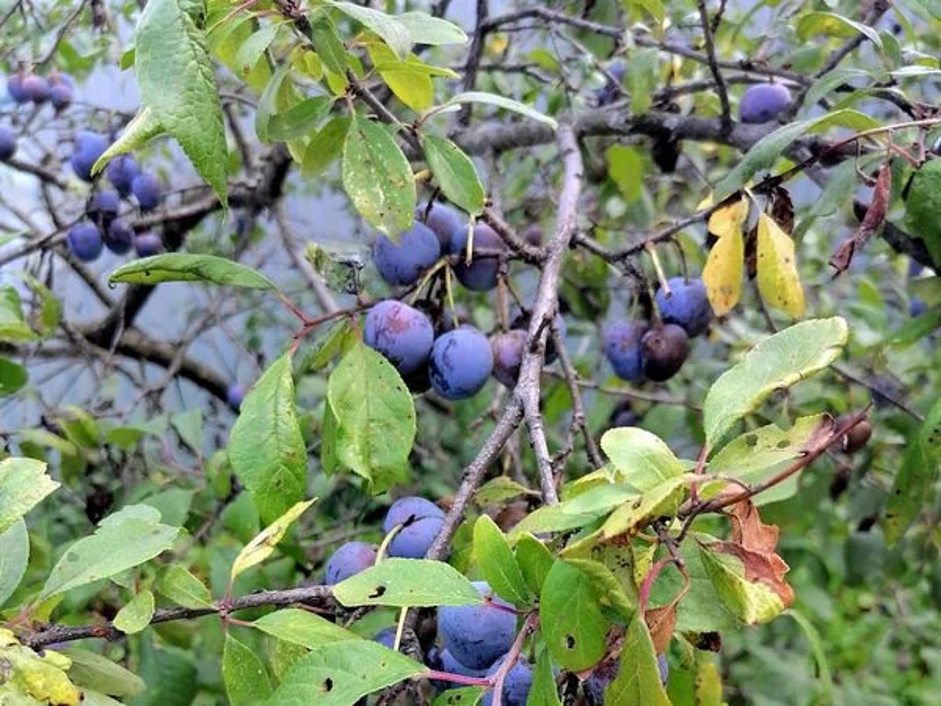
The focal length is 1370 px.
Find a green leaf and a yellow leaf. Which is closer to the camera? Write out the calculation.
Green leaf: at (190, 272), depth: about 48.7 cm
Yellow leaf: at (778, 269), depth: about 54.9 cm
Comparison: 48.7 < 54.9
Closer to the camera: green leaf
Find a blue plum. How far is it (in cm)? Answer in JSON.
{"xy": [477, 629], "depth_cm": 42.8}
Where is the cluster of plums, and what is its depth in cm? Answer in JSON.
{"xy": [416, 328], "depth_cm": 53.2}
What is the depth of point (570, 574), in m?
0.376
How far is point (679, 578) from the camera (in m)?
0.398
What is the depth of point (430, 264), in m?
0.561
